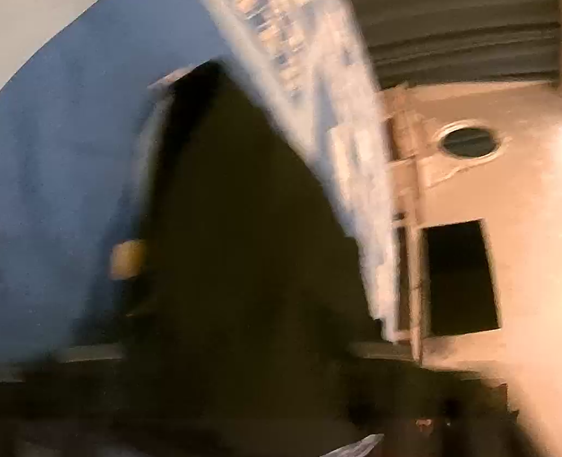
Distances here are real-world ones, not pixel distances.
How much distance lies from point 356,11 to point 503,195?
2.068 metres

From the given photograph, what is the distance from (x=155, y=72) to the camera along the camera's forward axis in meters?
0.114

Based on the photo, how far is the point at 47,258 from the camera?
0.069m

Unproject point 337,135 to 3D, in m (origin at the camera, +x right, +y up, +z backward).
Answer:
(0.079, 0.124, -0.439)

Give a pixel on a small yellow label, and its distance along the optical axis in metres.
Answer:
(128,259), 0.096 metres

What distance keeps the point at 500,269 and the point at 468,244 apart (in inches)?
15.40

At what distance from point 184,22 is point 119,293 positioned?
12.9 centimetres

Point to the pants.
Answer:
(252, 220)

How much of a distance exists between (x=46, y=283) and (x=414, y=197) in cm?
286.3

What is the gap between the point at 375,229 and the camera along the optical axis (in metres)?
0.703

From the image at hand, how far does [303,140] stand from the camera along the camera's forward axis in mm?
285

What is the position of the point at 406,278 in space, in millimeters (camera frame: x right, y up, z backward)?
(864, -346, -2171)

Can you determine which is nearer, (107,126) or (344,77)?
(107,126)

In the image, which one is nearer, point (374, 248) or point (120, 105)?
point (120, 105)

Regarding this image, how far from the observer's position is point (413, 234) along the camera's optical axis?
2324 millimetres

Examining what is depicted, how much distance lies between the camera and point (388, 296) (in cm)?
82.2

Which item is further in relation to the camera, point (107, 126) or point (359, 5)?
point (359, 5)

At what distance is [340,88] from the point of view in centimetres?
55.6

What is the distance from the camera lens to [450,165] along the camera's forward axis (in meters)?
2.796
